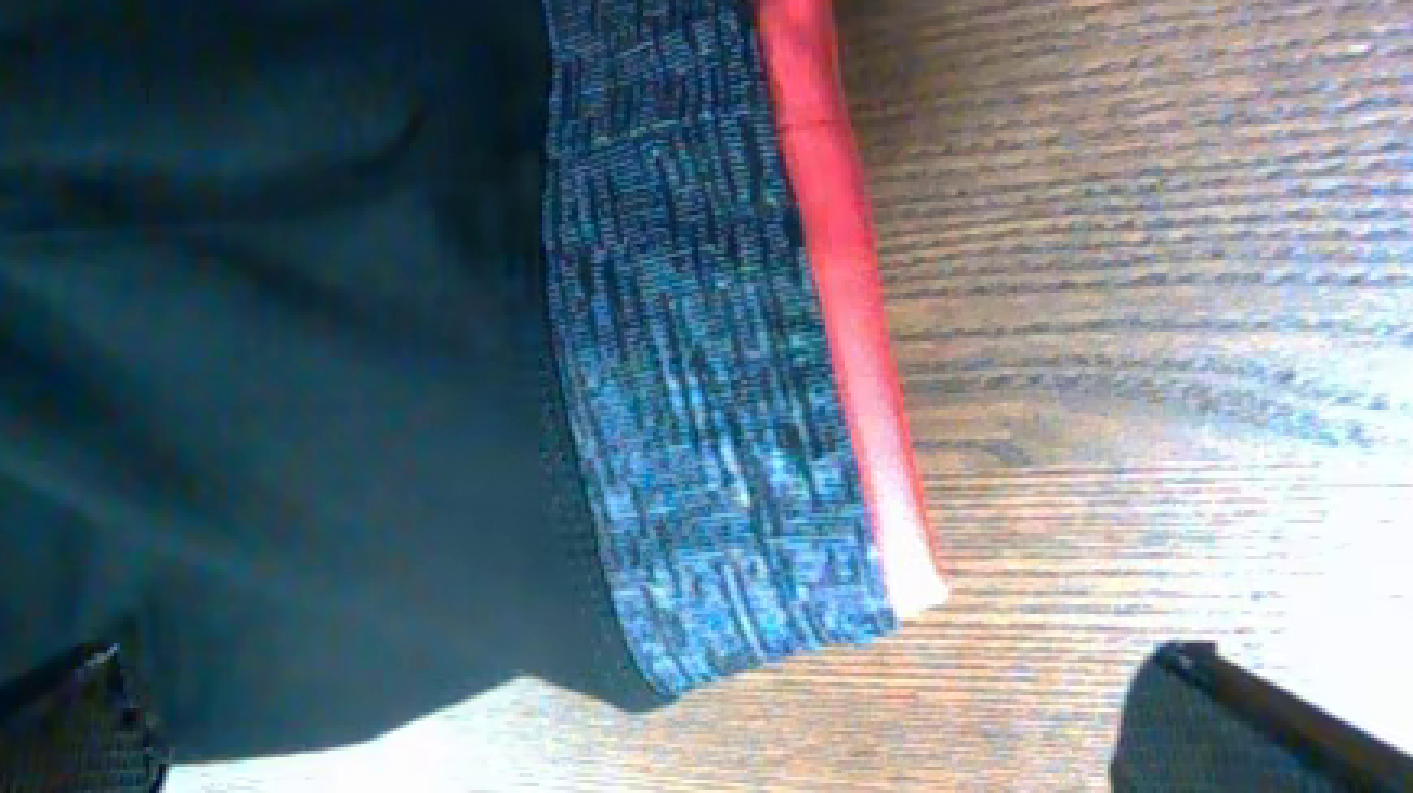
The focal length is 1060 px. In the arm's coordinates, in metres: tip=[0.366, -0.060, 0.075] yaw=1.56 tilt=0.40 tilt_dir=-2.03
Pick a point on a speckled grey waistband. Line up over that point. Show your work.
Speckled grey waistband: pixel (712, 437)
Spot straight below the gripper: (755, 508)
Error right in the picture: about -0.006 m
Error up in the picture: about 0.009 m
Picture right, in the arm's axes = (cos(yaw), sin(yaw)) = (cos(1.56), sin(1.56)) = (0.011, 1.000)
Picture up, in the arm's axes = (-sin(yaw), cos(yaw)) = (-1.000, 0.011)
Move = error right * picture right + error up * picture up = -0.006 * (0.011, 1.000) + 0.009 * (-1.000, 0.011) = (-0.009, -0.006) m
Target = tip + move = (0.366, -0.060) + (-0.009, -0.006) = (0.357, -0.066) m
Distance to move = sqrt((-0.009)^2 + (-0.006)^2) = 0.011 m
Already lined up (within 0.02 m)? 0.011 < 0.02, so yes
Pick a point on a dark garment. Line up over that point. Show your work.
Dark garment: pixel (99, 102)
Spot straight below the gripper: (755, 508)
Error right in the picture: about -0.128 m
Error up in the picture: about 0.047 m
Picture right, in the arm's axes = (cos(yaw), sin(yaw)) = (cos(1.56), sin(1.56)) = (0.011, 1.000)
Picture up, in the arm's axes = (-sin(yaw), cos(yaw)) = (-1.000, 0.011)
Move = error right * picture right + error up * picture up = -0.128 * (0.011, 1.000) + 0.047 * (-1.000, 0.011) = (-0.048, -0.127) m
Target = tip + move = (0.366, -0.060) + (-0.048, -0.127) = (0.318, -0.187) m
Distance to move = sqrt((-0.048)^2 + (-0.127)^2) = 0.136 m
Already lined up (within 0.02 m)? 0.136 >= 0.02, so no
